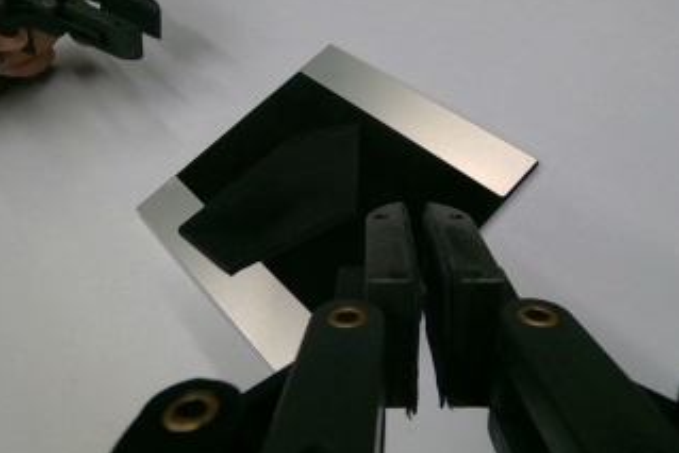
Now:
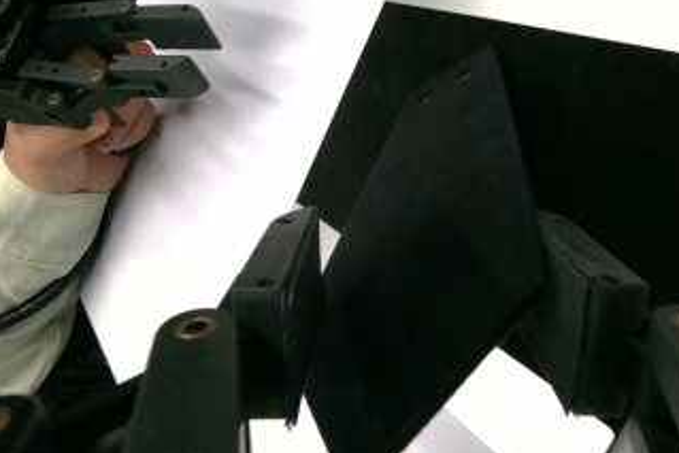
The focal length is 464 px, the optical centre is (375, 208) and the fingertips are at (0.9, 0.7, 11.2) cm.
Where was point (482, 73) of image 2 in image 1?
[347, 136]
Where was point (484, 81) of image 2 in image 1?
[347, 138]
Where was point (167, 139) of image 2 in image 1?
[54, 88]
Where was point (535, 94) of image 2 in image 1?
[373, 160]
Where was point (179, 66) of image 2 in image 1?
[128, 32]
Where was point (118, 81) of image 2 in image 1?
[66, 17]
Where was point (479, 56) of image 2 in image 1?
[349, 126]
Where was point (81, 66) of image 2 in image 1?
out of view
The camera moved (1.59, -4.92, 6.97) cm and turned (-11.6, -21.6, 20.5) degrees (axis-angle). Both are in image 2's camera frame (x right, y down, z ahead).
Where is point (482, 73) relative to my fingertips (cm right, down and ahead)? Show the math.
Match in image 1: (347, 136)
Lens distortion: small
With the camera's turn undone = (347, 136) rotated by (11.6, 21.6, -20.5) degrees = (482, 14)
Disparity in y = 14 - 73 = -59 px
Pixels from centre = 14 - 208 = -194 px
Depth = (focal length * move down - pixels from centre * move ahead) / disparity = (464 * (-4.92) - (-194) * 6.97) / (-59) = (-2282.88 - (-1352.18)) / (-59) = -930.7 / (-59) = 15.8 cm
Right of the camera = (x - centre x) * depth / focal length = (482 - 375) * 15.8 / 464 = 3.6 cm
Down from the camera = (y - centre y) * depth / focal length = (73 - 208) * 15.8 / 464 = -4.6 cm
From the fingertips = (right, down, depth) - fingertips = (3.6, -4.6, 15.8) - (0.9, 0.7, 11.2) = (2.7, -5.3, 4.6) cm
Would the fingertips close on that exact spot? no
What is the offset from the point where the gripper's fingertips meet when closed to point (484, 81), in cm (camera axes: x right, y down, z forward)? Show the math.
Match in image 1: (347, 138)
Lens distortion: small
With the camera's turn undone = (347, 138) rotated by (11.6, 21.6, -20.5) degrees = (483, 16)
Disparity in y = 16 - 81 = -65 px
Pixels from centre = 16 - 208 = -192 px
Depth = (focal length * move down - pixels from centre * move ahead) / disparity = (464 * (-4.92) - (-192) * 6.97) / (-65) = (-2282.88 - (-1338.24)) / (-65) = -944.64 / (-65) = 14.5 cm
Right of the camera = (x - centre x) * depth / focal length = (484 - 375) * 14.5 / 464 = 3.4 cm
Down from the camera = (y - centre y) * depth / focal length = (81 - 208) * 14.5 / 464 = -4.0 cm
From the fingertips = (right, down, depth) - fingertips = (3.4, -4.0, 14.5) - (0.9, 0.7, 11.2) = (2.5, -4.7, 3.3) cm
Would the fingertips close on that exact spot? no
